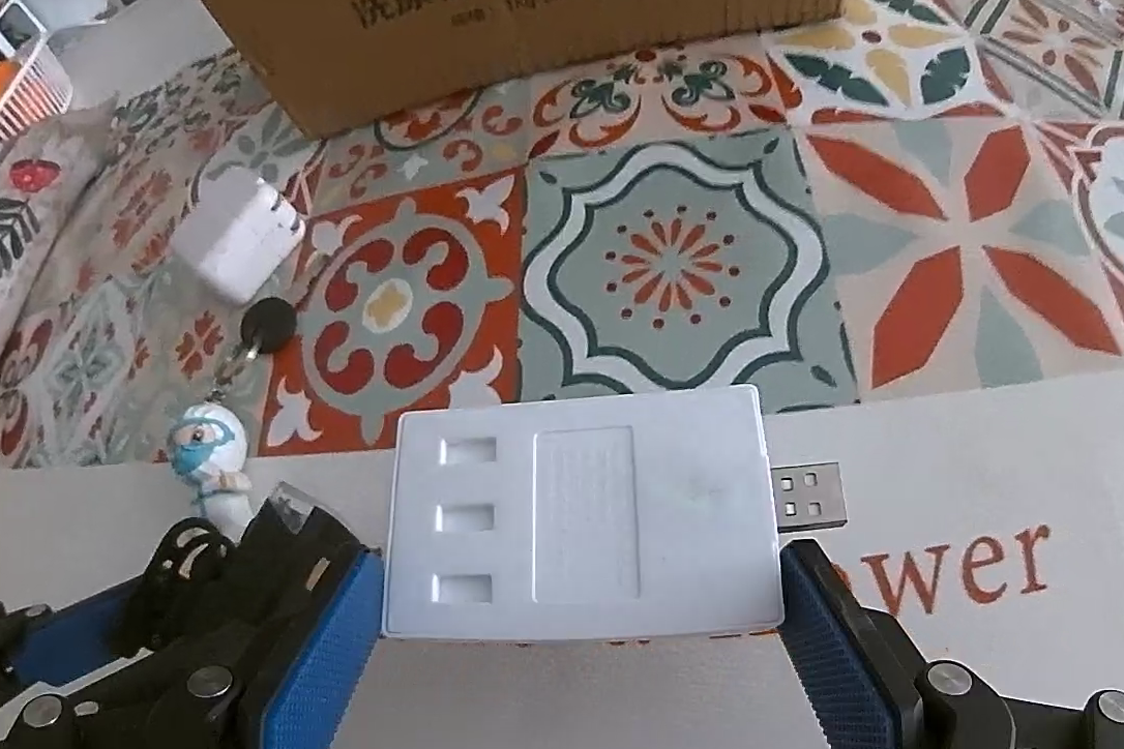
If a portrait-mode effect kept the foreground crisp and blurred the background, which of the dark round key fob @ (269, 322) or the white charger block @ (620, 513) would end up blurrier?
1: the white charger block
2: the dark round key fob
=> 2
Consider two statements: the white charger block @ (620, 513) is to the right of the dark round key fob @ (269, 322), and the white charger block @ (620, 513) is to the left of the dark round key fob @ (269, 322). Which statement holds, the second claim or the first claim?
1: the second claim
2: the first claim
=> 2
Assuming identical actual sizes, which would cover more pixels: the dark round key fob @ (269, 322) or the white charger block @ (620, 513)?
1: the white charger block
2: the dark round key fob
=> 1
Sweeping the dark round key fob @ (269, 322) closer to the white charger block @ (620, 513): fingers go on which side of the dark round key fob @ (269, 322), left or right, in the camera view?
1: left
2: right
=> 1
